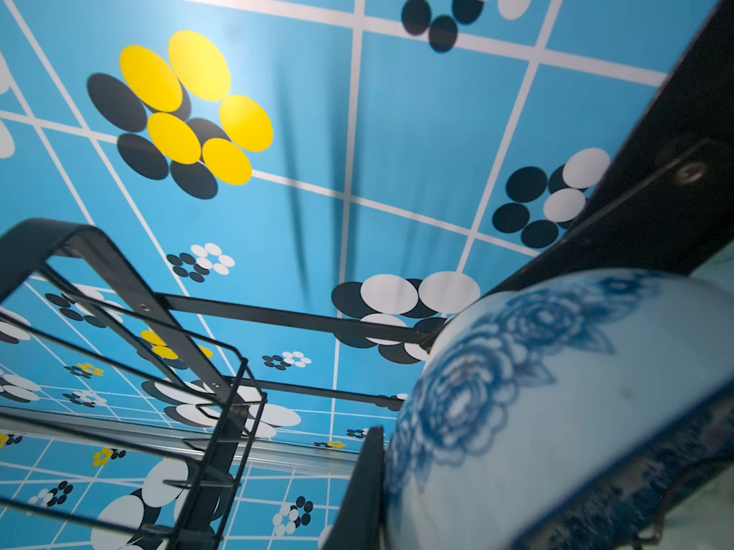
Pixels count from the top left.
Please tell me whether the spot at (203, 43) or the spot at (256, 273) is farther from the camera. The more distant is the spot at (256, 273).
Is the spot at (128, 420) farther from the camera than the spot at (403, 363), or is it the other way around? The spot at (128, 420), it's more distant.
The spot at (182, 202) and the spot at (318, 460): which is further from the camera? My answer is the spot at (318, 460).
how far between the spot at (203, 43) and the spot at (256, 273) Around 17.4 cm.
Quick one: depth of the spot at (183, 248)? Close to 28.9 cm.
